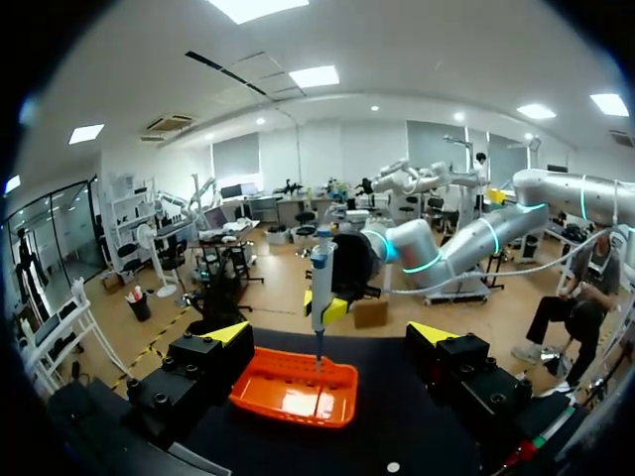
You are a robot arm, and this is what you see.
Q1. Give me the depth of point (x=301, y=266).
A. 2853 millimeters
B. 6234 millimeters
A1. A.

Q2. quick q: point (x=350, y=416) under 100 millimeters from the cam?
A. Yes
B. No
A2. B.

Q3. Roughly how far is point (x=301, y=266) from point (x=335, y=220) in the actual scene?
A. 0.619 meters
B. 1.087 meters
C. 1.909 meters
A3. B.

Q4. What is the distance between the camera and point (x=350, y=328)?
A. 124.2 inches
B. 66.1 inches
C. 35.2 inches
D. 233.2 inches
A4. B.

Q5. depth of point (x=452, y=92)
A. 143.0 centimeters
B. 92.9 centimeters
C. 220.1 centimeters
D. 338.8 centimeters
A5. C.

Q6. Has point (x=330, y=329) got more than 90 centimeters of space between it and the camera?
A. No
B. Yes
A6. B.

